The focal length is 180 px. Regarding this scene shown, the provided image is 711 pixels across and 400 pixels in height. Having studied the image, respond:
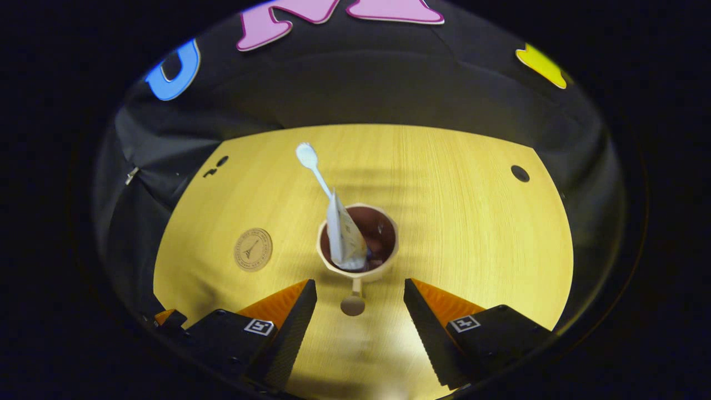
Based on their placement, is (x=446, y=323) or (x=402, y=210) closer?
(x=446, y=323)

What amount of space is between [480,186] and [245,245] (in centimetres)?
46.0

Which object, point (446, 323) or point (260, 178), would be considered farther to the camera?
point (260, 178)

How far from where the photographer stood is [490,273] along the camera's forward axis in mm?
192

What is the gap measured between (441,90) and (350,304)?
0.425 m

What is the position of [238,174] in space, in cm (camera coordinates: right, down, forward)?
(-31.9, -9.3, 40.7)

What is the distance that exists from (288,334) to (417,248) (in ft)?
0.707

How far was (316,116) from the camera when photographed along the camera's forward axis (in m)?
0.401

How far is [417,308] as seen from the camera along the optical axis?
0.098 m

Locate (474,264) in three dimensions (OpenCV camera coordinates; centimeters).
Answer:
(17.5, 9.9, 20.8)

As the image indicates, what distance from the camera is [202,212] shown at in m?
0.354

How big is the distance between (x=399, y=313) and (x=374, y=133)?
1.371 feet

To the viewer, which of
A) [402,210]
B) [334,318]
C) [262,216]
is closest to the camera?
[334,318]

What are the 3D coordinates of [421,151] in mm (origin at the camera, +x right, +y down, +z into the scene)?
(141, -129, 349)

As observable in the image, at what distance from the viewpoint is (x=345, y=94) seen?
1.055ft

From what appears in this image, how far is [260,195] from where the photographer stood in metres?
0.346

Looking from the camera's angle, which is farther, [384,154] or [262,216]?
[384,154]

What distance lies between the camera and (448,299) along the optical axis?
0.309 ft

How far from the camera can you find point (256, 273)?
25.1 cm

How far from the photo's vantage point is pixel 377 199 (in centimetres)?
29.8

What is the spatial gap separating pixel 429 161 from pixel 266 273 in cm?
38.1

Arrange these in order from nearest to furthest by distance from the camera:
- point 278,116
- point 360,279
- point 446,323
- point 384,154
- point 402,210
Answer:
point 446,323, point 360,279, point 402,210, point 384,154, point 278,116

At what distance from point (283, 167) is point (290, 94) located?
0.668ft
